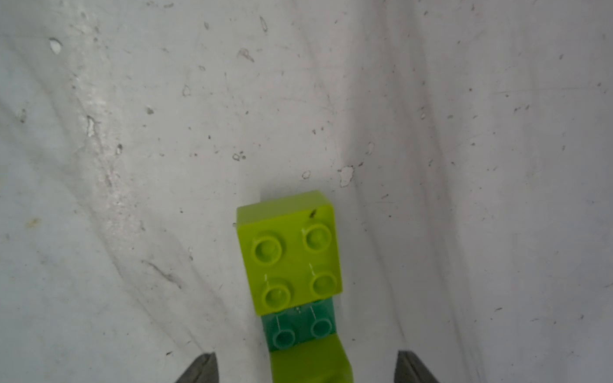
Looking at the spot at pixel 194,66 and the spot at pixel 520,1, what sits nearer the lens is the spot at pixel 194,66.
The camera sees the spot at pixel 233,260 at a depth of 13.2 cm.
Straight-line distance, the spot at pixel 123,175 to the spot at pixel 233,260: 5.4 cm.
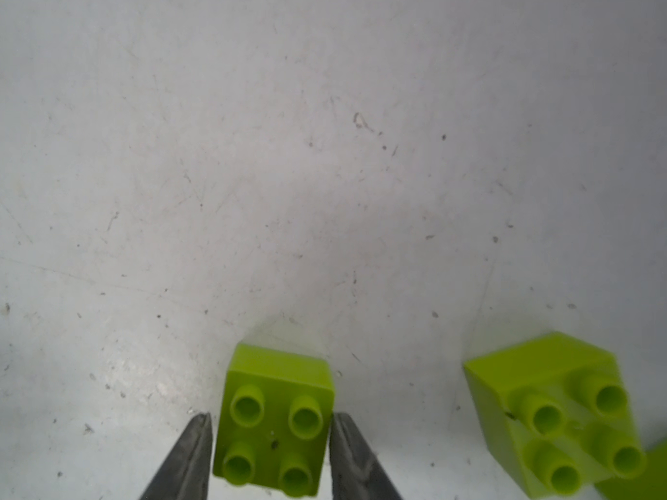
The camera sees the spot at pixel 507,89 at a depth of 11.2 cm.
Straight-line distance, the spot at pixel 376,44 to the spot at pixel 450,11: 2.4 cm.
